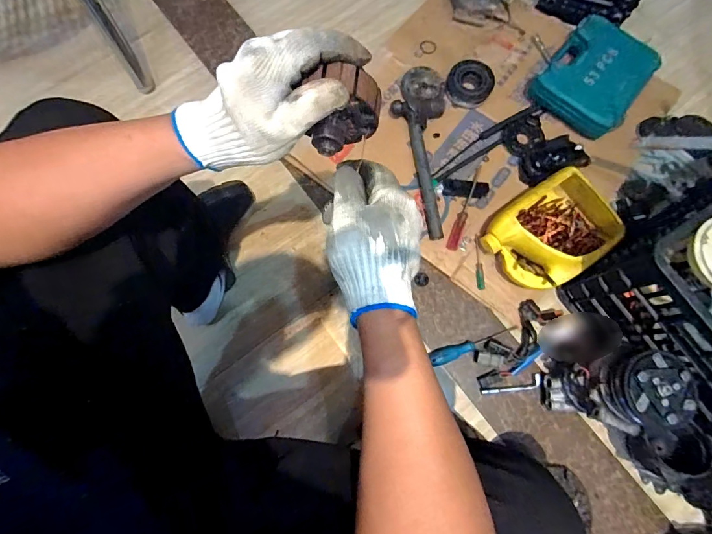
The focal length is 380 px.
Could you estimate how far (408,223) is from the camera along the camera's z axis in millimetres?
297

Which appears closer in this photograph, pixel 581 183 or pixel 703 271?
pixel 703 271

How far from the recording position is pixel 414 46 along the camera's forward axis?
941 millimetres

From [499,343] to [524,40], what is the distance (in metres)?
0.759

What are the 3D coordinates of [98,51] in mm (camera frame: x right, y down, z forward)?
(-622, -521, 925)

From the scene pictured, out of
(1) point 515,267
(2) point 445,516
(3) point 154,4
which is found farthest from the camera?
(3) point 154,4

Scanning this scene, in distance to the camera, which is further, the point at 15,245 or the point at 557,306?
the point at 557,306

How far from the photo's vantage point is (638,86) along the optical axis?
84.9cm

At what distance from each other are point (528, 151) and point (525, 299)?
326 millimetres

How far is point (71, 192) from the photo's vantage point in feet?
0.960

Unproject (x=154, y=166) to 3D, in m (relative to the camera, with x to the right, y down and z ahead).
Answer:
(-0.158, -0.079, 0.301)

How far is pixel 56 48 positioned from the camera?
93.7 cm

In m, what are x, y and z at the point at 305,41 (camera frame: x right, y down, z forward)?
(-0.035, -0.157, 0.266)

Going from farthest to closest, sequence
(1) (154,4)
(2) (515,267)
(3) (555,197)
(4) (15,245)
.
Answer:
1. (1) (154,4)
2. (3) (555,197)
3. (2) (515,267)
4. (4) (15,245)

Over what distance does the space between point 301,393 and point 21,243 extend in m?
0.554

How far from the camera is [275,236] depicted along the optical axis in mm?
831

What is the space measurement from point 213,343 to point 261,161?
566 mm

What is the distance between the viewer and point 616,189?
0.847 m

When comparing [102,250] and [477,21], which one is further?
[477,21]

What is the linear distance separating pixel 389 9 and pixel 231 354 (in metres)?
0.949

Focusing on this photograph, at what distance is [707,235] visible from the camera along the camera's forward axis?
56.9 centimetres

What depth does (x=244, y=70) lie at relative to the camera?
27.2 cm

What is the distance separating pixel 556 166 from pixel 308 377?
679 mm
